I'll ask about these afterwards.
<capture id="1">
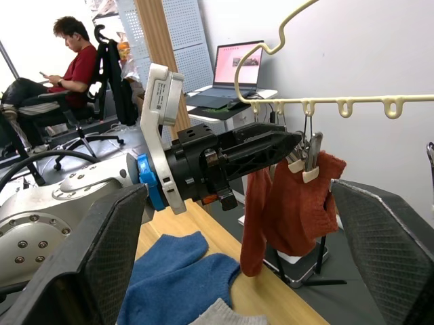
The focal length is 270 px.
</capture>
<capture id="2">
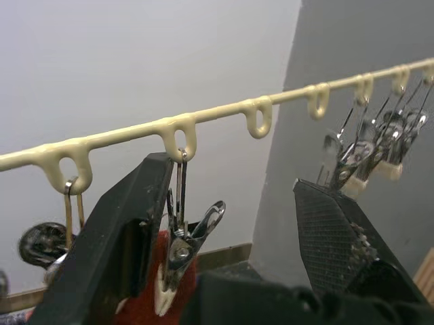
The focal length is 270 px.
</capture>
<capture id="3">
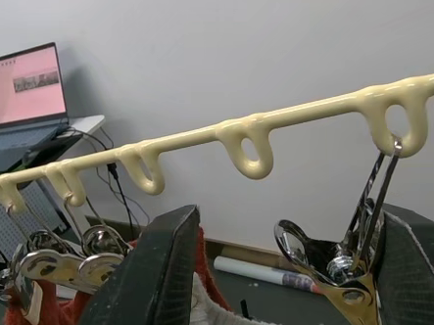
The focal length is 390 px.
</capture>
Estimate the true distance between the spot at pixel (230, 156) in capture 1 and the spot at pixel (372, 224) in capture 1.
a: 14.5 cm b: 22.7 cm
a
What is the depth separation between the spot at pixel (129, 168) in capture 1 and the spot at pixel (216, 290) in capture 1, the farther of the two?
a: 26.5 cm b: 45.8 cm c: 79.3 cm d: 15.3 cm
d
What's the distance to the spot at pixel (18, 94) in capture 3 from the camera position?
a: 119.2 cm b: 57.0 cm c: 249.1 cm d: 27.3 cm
a
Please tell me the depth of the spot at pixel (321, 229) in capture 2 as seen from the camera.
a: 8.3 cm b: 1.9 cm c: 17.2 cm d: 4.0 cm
a
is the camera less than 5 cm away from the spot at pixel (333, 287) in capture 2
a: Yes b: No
b
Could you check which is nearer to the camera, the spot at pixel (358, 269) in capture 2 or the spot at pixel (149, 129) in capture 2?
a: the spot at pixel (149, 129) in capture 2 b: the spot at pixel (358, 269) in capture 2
b
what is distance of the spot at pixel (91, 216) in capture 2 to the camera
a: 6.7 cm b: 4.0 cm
a
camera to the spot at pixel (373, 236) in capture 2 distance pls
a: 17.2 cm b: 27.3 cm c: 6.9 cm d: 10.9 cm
c
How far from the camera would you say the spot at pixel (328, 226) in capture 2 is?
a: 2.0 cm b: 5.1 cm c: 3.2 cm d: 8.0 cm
d
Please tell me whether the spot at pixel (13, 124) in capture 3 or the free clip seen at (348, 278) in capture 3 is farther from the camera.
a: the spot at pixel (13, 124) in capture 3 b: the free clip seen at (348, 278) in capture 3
a
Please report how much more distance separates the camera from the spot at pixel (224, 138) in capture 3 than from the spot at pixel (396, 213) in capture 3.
2.8 cm.
